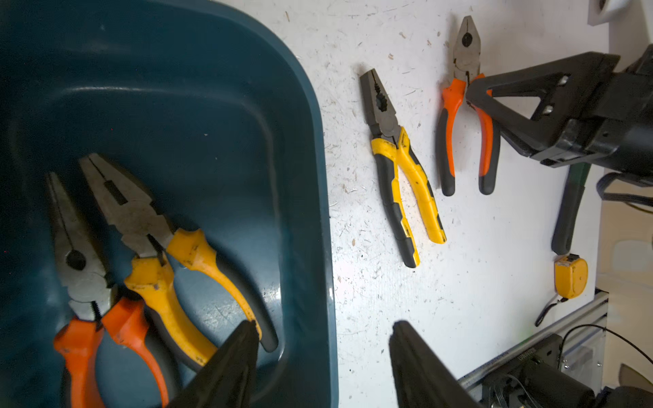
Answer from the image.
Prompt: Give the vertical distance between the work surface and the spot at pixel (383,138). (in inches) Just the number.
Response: 0.6

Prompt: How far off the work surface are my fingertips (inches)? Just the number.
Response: 3.9

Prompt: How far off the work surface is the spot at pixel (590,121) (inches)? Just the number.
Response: 3.9

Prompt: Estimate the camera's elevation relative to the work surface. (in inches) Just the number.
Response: 7.1

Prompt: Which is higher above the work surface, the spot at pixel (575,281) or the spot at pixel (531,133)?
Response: spot at pixel (531,133)

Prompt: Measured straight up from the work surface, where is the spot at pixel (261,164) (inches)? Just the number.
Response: 0.0

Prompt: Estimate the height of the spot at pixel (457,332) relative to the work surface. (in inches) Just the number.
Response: 0.0

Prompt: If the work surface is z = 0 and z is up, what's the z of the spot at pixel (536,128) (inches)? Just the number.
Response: 2.8

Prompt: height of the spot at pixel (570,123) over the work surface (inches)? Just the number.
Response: 3.6

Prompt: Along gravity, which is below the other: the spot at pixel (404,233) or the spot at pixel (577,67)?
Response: spot at pixel (404,233)

